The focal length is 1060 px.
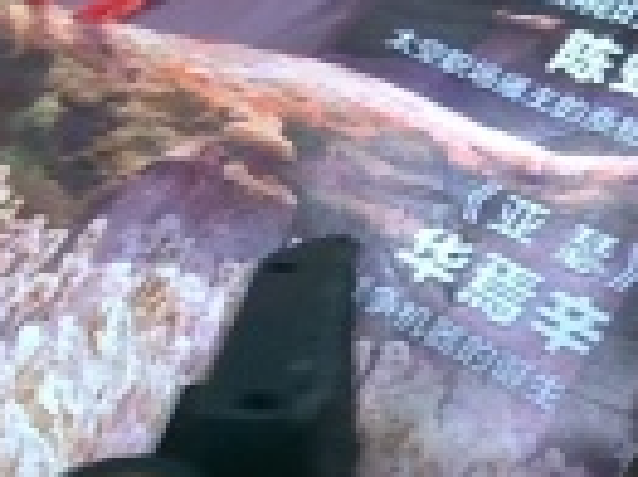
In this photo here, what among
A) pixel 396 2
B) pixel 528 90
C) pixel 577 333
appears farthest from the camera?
pixel 396 2

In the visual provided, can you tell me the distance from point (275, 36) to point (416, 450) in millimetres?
63

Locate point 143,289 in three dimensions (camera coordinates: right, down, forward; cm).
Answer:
(-1.7, 0.5, 11.0)

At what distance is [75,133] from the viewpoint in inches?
5.16

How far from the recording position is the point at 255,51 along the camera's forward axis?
134 mm

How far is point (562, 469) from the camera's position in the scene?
3.55 inches

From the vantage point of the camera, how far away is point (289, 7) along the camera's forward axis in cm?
14.1

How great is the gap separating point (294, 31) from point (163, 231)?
0.04 m

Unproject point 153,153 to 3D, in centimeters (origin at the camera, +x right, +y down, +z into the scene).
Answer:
(-1.9, -1.0, 12.5)

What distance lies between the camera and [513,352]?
0.316ft

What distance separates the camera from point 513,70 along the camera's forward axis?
11.9 cm

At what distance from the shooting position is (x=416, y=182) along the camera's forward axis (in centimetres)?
11.1

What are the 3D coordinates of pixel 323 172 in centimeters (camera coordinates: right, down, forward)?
(0.1, -0.7, 11.6)

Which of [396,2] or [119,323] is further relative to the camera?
[396,2]

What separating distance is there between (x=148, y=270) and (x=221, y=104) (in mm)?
26

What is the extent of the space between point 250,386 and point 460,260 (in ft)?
0.11

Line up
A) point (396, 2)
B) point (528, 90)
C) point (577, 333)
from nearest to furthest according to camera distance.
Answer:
point (577, 333)
point (528, 90)
point (396, 2)

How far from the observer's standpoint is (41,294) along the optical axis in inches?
4.46

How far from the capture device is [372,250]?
10.6cm

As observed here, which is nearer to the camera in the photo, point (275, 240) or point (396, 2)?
point (275, 240)

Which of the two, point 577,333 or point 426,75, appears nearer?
point 577,333

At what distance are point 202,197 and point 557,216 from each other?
0.128 feet
